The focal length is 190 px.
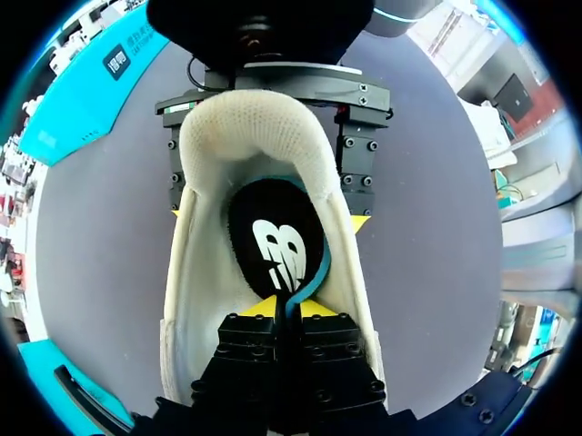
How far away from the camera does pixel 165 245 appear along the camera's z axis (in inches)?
5.83

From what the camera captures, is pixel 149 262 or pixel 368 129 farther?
pixel 149 262

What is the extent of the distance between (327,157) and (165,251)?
0.523 feet

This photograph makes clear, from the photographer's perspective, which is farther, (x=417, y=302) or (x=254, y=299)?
(x=417, y=302)

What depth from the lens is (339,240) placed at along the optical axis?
0.070 meters

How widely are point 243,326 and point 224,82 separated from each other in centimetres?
12.5

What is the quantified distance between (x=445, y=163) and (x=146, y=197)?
35.5cm

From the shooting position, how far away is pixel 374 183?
0.169 meters

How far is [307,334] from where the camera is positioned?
0.069 meters

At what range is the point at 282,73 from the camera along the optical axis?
68mm

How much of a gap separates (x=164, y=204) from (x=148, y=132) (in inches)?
4.19

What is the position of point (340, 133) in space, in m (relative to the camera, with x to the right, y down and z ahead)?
(0.027, -0.047, 0.091)

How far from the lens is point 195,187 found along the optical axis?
0.228ft

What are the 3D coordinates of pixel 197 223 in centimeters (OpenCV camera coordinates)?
(-3.9, 0.1, 7.5)

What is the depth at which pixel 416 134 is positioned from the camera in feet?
0.611

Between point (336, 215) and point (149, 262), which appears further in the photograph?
point (149, 262)

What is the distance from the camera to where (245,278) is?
0.383 feet

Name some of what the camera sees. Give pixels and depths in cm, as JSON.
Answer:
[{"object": "black insole", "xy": [274, 240], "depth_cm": 10.7}]
